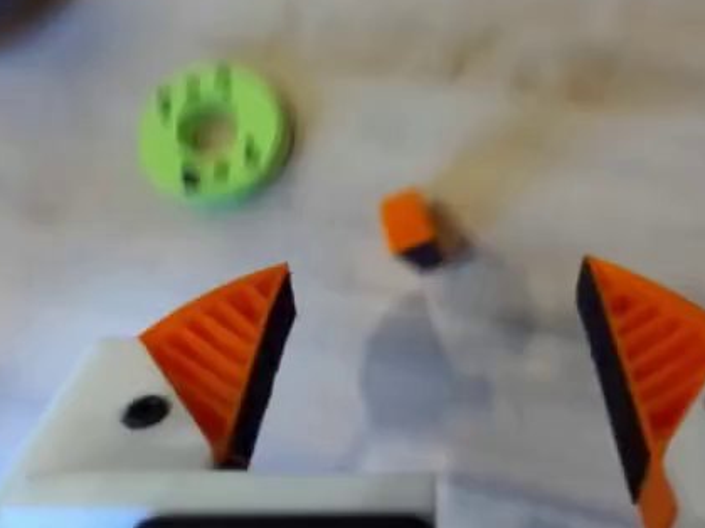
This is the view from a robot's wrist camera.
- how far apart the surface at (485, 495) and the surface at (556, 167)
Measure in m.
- Close to 0.182 metres.
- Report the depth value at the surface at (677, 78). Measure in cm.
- About 32.7 centimetres from the camera.
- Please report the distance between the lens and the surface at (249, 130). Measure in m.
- It's 0.361 metres away.
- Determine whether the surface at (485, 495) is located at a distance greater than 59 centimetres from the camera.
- No.
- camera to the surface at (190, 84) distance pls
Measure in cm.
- Depth: 37.5 centimetres.
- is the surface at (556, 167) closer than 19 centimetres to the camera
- No.
